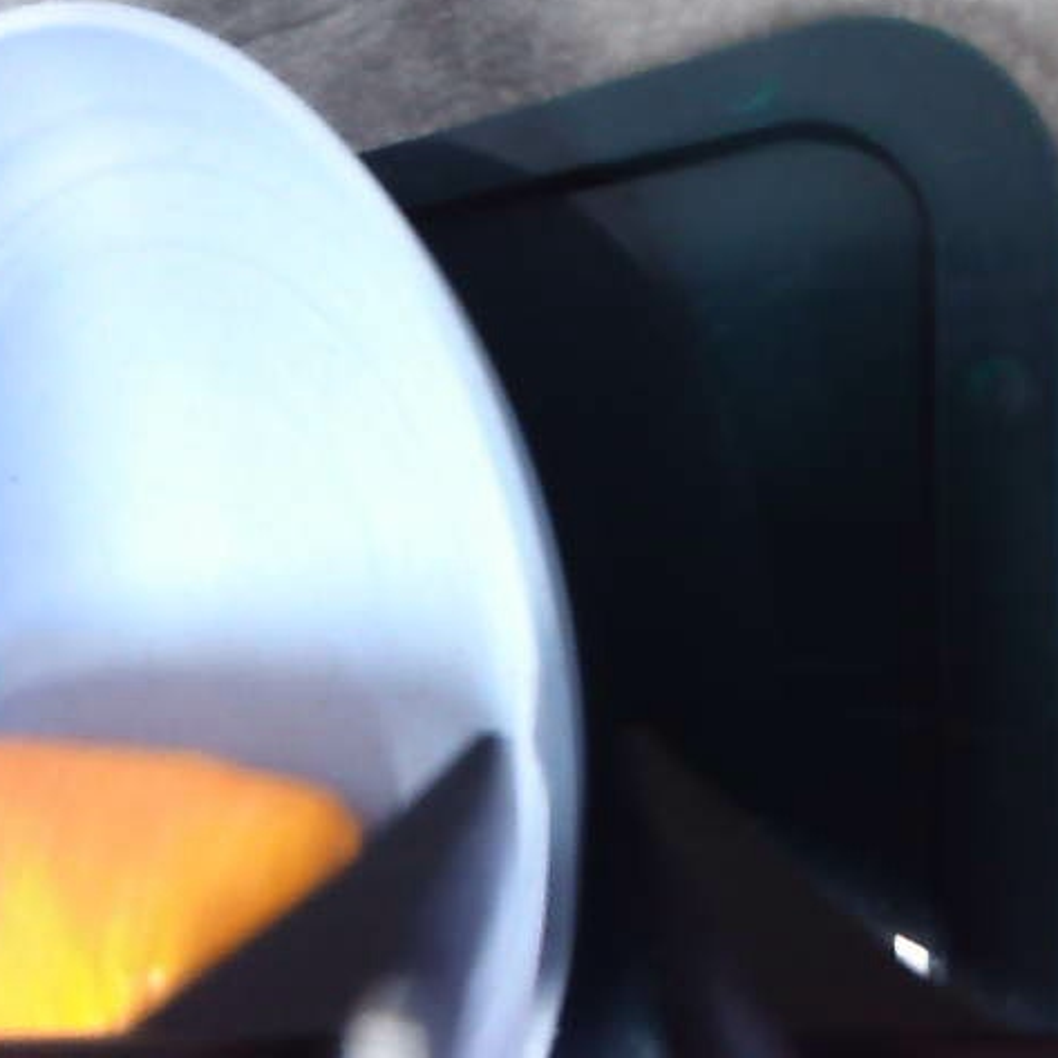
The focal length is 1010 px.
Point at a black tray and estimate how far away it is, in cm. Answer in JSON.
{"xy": [757, 274], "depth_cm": 11.8}
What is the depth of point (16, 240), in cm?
18.0
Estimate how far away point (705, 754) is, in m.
0.126
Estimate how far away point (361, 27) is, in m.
0.152
